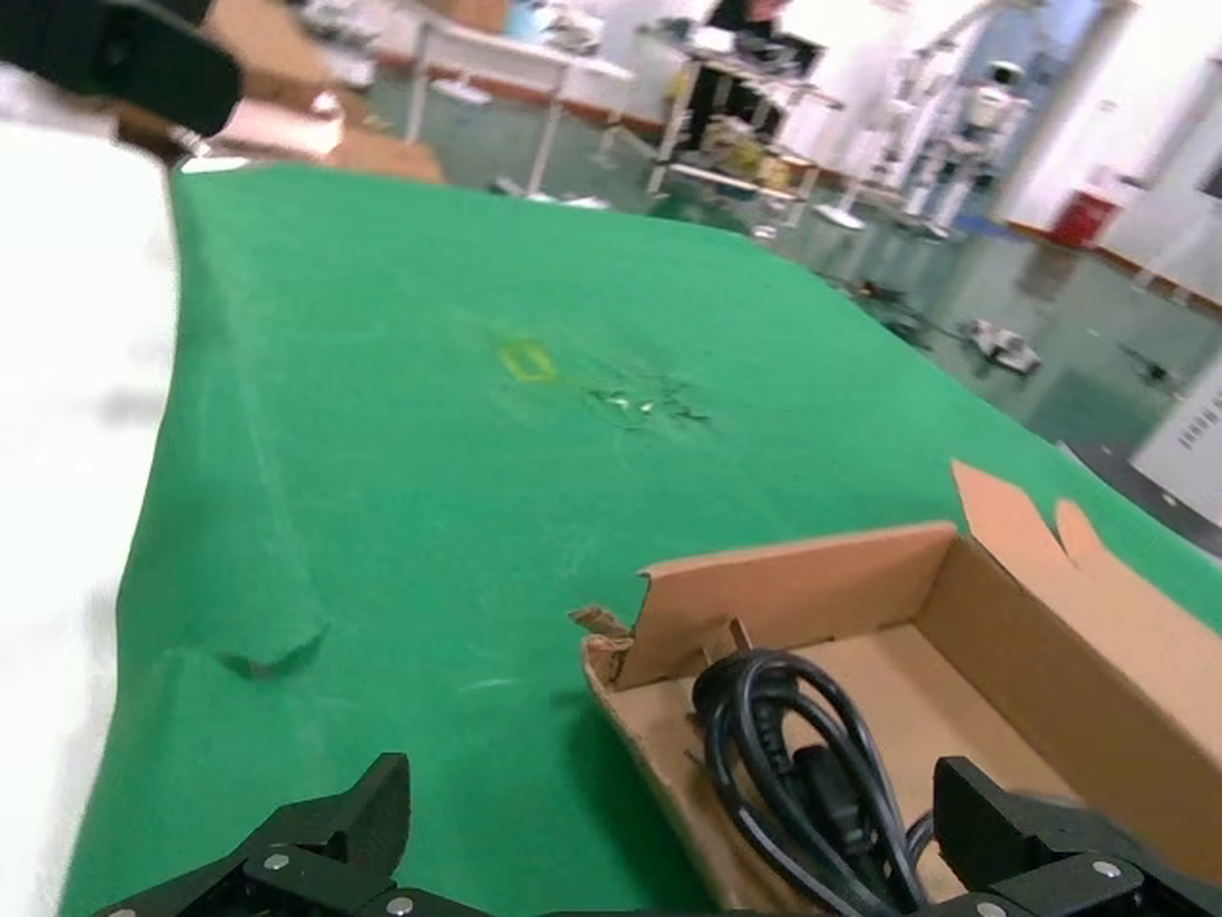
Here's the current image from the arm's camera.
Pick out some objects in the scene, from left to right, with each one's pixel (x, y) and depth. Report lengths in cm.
1. white table: [88, 276], 38.9 cm
2. white table: [791, 92], 443.1 cm
3. black power cable: [827, 818], 22.7 cm
4. white humanoid robot: [974, 130], 533.8 cm
5. cardboard box: [1039, 660], 31.4 cm
6. red box: [1085, 216], 600.1 cm

